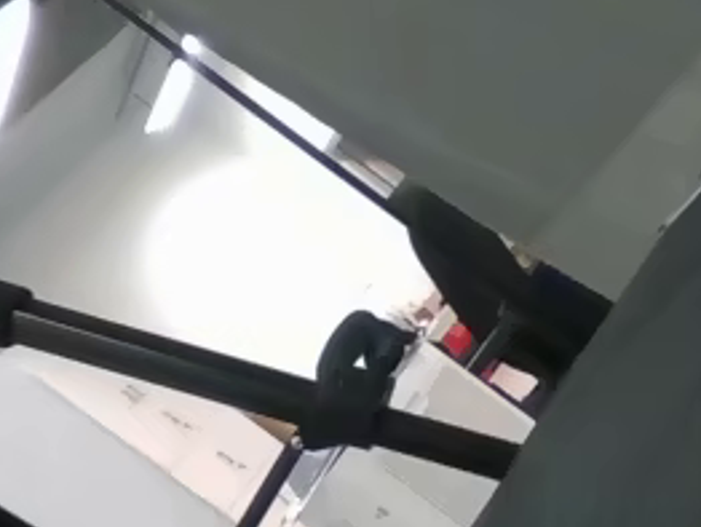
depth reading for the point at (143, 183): 6.93 metres.
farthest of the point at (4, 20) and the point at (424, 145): The point at (4, 20).
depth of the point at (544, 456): 0.60 metres.
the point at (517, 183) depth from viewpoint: 2.11 metres.
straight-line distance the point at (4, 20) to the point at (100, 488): 4.88 metres.
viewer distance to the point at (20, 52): 6.89 metres.
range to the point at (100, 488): 2.22 metres.
